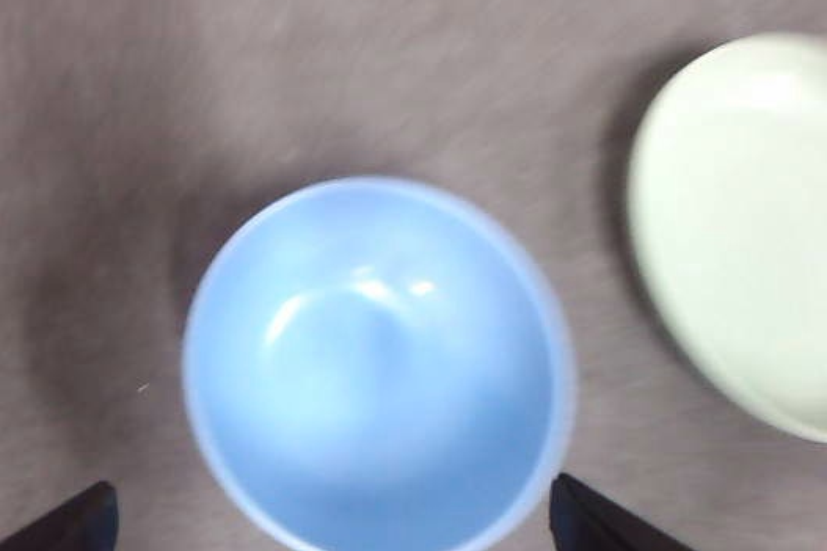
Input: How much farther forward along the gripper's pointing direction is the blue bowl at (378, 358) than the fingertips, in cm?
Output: 16.2
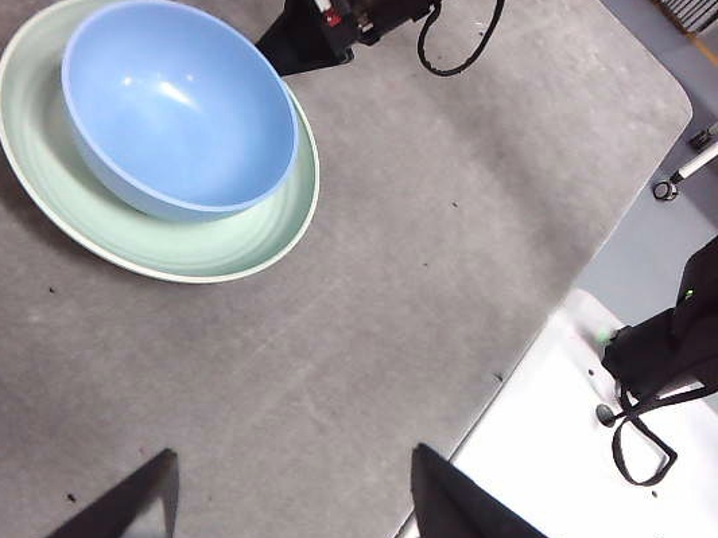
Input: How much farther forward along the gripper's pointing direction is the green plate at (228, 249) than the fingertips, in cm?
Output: 30.1
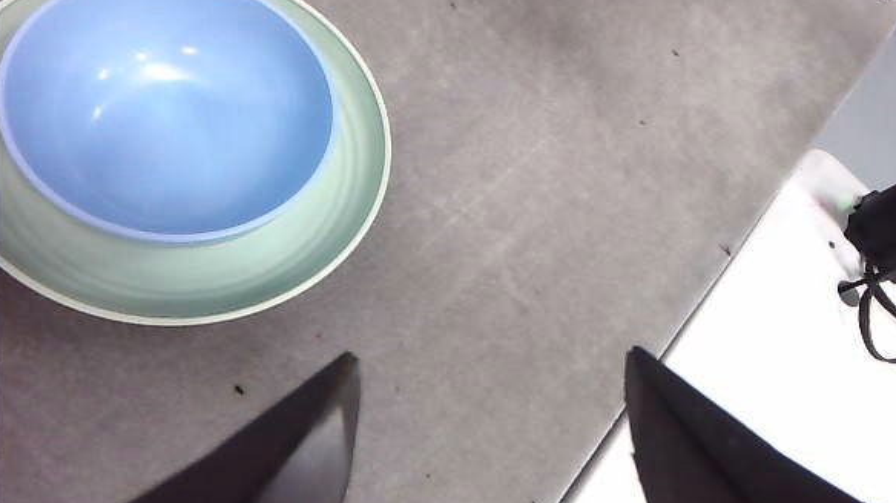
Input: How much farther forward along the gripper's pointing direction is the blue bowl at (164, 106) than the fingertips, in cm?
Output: 24.8
